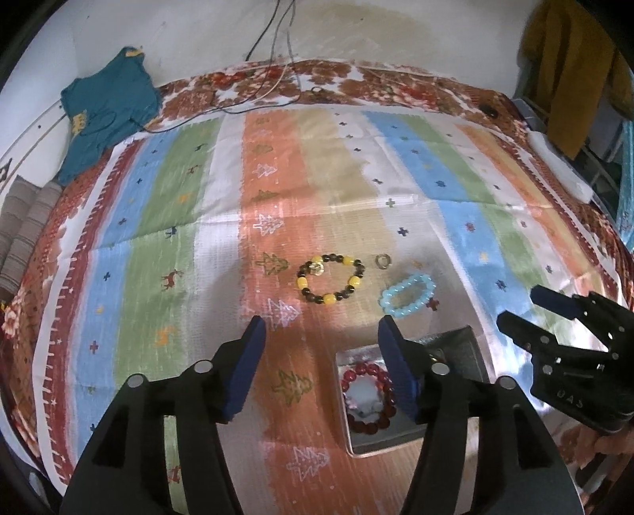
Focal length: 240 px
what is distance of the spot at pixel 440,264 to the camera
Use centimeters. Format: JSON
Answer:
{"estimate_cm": 31.7}
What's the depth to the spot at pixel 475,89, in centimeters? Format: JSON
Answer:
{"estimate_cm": 75.6}
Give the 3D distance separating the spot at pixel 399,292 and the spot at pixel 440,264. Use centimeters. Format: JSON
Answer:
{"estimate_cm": 8.2}
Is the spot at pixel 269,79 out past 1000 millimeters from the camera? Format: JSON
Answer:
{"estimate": false}
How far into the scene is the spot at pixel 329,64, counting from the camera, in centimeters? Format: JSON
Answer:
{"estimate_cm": 69.2}
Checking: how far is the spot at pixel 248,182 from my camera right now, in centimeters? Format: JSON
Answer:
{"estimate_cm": 38.5}
